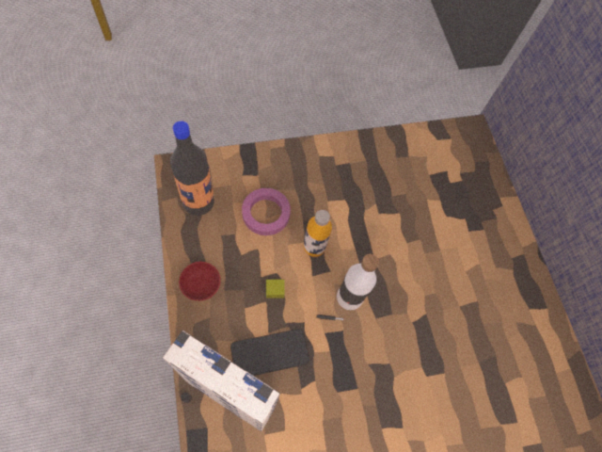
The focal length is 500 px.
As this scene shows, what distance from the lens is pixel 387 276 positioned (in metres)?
1.156

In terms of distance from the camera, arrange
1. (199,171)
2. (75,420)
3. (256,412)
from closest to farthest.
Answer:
(256,412) < (199,171) < (75,420)

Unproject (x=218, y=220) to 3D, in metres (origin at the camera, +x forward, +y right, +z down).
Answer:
(1.181, -0.196, -0.012)

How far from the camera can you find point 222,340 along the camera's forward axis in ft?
3.498

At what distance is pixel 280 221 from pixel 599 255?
0.673 meters

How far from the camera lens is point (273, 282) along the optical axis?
1103 mm

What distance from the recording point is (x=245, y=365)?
1040mm

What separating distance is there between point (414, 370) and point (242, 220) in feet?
1.683

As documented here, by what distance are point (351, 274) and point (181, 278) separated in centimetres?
37.6

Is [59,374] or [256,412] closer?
[256,412]

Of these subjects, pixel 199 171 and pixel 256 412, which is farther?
pixel 199 171

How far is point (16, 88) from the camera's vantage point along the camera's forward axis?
7.333 ft

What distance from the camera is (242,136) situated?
7.295 ft

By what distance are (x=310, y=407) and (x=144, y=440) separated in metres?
0.935

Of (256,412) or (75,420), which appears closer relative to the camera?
(256,412)

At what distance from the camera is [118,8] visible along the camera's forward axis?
248.1 cm

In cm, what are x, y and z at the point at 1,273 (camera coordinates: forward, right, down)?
(188.4, -114.4, 18.2)

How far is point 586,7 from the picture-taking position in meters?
0.963

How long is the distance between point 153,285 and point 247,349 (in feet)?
3.185

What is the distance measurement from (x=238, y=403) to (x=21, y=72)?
2.179 m

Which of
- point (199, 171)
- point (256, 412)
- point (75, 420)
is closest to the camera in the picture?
point (256, 412)

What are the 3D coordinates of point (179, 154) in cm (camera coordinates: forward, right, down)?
(98.2, -24.1, -14.0)

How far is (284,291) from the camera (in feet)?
3.596
